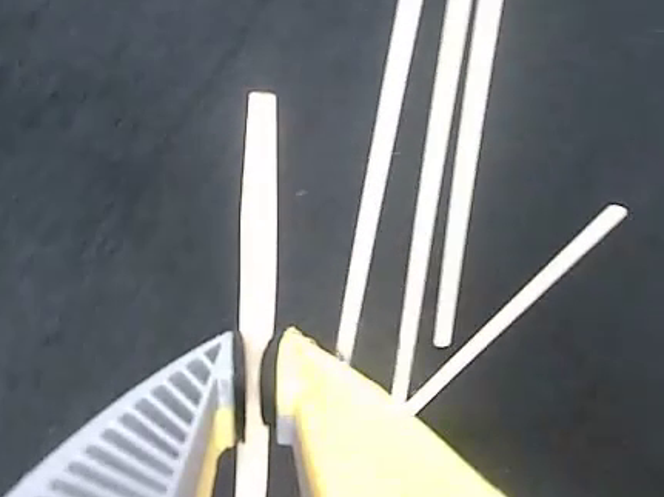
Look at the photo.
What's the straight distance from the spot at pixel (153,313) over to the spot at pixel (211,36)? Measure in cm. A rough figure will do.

about 11cm

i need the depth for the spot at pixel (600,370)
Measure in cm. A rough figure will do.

about 33cm

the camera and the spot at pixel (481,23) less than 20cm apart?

no

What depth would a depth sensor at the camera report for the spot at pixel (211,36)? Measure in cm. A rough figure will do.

about 27cm

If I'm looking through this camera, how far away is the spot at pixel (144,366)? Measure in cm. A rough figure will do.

about 27cm

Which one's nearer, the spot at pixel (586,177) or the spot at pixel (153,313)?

the spot at pixel (153,313)

